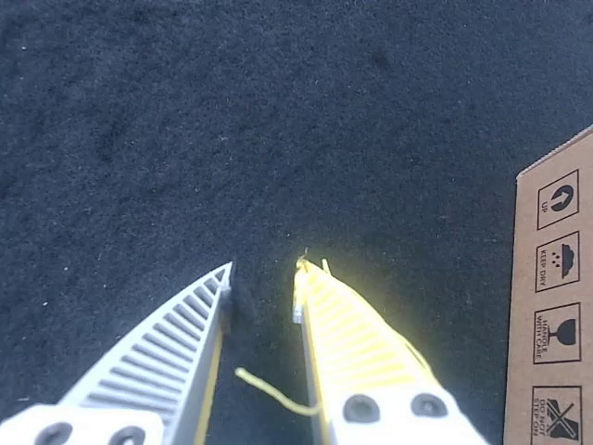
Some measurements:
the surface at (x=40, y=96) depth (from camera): 18.8 centimetres
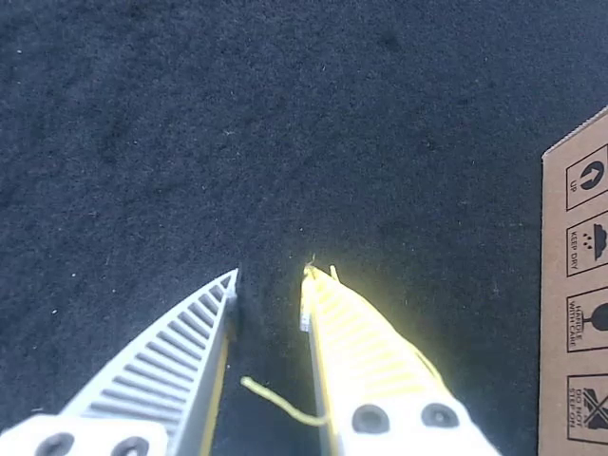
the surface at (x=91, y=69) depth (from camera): 19.7 centimetres
